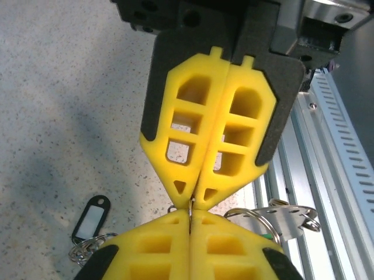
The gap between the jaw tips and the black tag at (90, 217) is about 15.4 centimetres.
